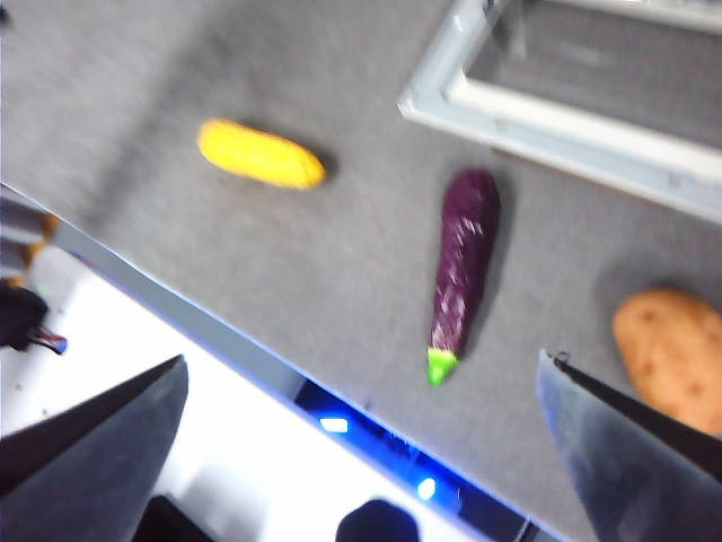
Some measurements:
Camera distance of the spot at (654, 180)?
I'd say 33.1 cm.
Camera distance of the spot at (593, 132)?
I'd say 35.3 cm.
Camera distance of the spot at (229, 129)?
I'd say 46.8 cm.
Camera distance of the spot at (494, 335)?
I'd say 38.8 cm.
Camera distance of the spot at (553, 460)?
I'd say 35.8 cm.
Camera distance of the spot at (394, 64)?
I'd say 46.9 cm.
